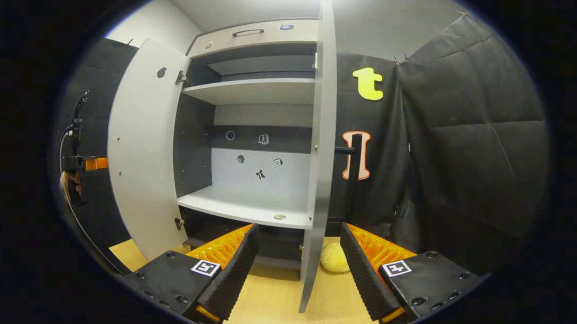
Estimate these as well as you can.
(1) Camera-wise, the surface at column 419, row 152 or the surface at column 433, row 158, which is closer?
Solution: The nearer one is the surface at column 433, row 158.
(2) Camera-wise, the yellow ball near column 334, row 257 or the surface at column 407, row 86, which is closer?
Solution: The nearer one is the yellow ball near column 334, row 257.
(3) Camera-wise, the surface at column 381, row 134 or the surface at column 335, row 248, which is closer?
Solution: The nearer one is the surface at column 335, row 248.
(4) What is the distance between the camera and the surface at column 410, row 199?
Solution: The depth is 0.365 meters.
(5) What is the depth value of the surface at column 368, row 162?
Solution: 0.434 meters, roughly.
